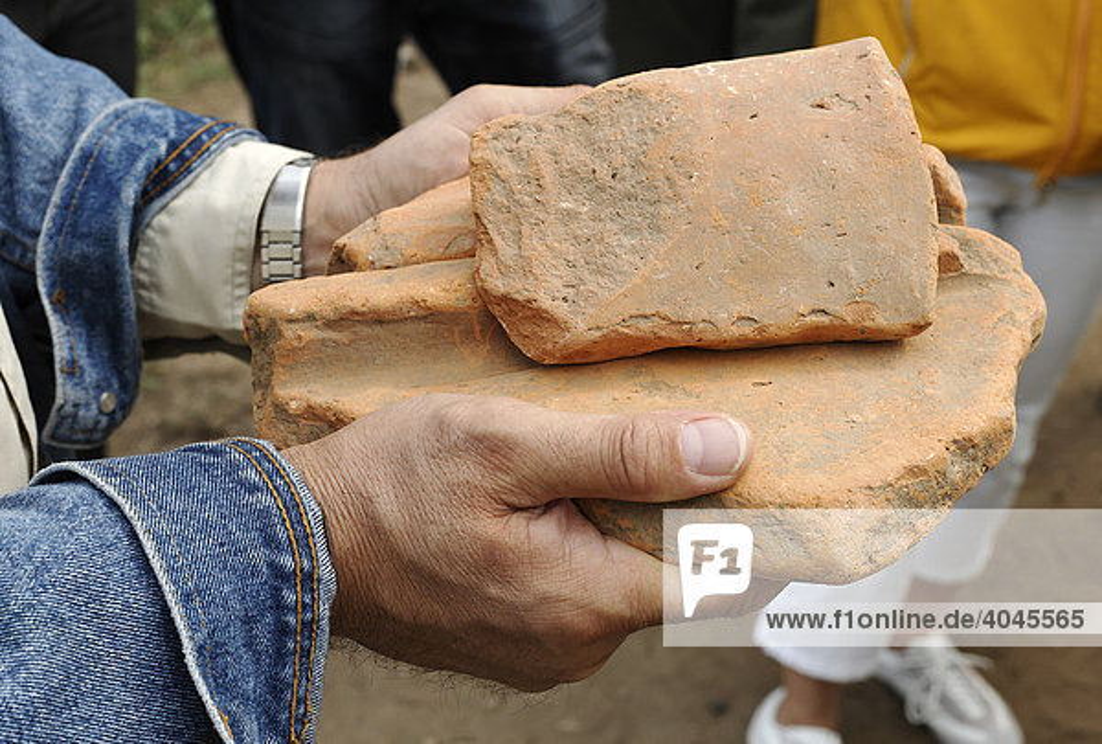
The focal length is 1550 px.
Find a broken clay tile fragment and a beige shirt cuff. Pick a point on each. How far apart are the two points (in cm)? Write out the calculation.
Broken clay tile fragment: pixel (775, 392), depth ≈ 46.2 cm
Beige shirt cuff: pixel (206, 247), depth ≈ 55.8 cm
Offset across the image ≈ 19.8 cm
Depth offset = 55.8 − 46.2 = 9.6 cm
Total distance = √(offset across the image² + depth offset²) = √(19.8² + 9.6²) = 22.0 cm
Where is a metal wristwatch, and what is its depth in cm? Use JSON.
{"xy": [283, 223], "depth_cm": 56.3}
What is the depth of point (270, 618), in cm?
42.2
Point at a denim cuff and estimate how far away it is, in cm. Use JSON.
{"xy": [103, 247], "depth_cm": 53.4}
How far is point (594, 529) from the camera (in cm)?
45.1
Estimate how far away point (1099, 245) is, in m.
0.65
